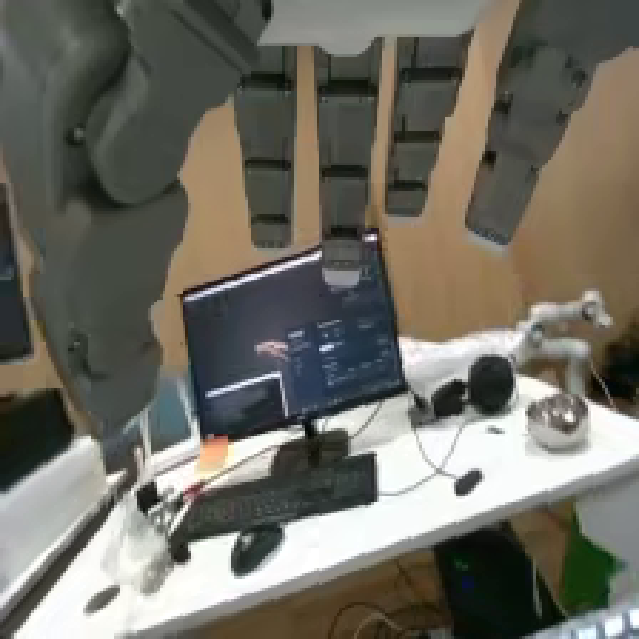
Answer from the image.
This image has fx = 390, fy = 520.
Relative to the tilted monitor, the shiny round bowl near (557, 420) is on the right in the image.
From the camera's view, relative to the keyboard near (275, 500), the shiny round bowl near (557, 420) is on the right.
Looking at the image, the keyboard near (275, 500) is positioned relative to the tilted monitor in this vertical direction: down.
